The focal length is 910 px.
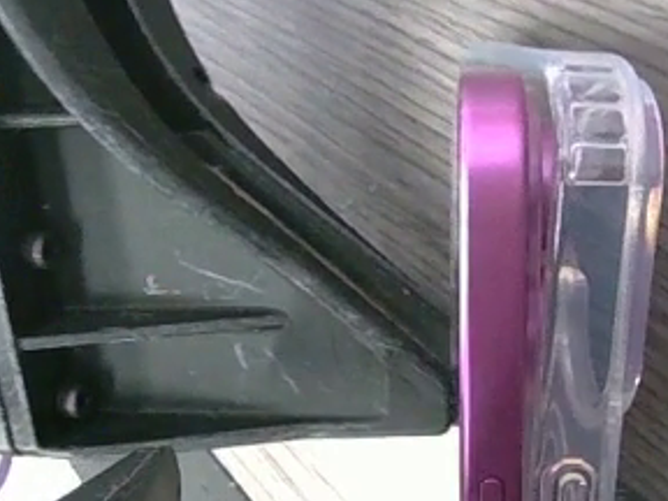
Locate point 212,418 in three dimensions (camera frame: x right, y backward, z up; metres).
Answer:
(-0.023, -0.172, -0.032)

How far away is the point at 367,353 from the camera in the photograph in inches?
6.40

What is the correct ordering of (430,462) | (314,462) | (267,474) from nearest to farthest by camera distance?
1. (430,462)
2. (314,462)
3. (267,474)

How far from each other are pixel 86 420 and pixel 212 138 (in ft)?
0.195

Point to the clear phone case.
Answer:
(597, 279)

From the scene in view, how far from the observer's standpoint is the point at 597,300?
10.3 centimetres

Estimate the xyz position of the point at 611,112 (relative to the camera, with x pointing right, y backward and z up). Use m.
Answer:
(0.031, -0.102, 0.015)

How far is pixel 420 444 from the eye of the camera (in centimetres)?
20.7

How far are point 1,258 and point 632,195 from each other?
0.351ft

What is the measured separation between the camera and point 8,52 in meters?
0.158

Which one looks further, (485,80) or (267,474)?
(267,474)

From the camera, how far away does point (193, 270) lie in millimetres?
166

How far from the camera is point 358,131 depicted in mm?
208

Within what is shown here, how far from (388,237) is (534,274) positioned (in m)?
0.102

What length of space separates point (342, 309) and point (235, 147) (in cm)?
4.1

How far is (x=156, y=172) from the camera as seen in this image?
0.154 meters

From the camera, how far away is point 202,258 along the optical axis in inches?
6.48

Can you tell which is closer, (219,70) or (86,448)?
(86,448)
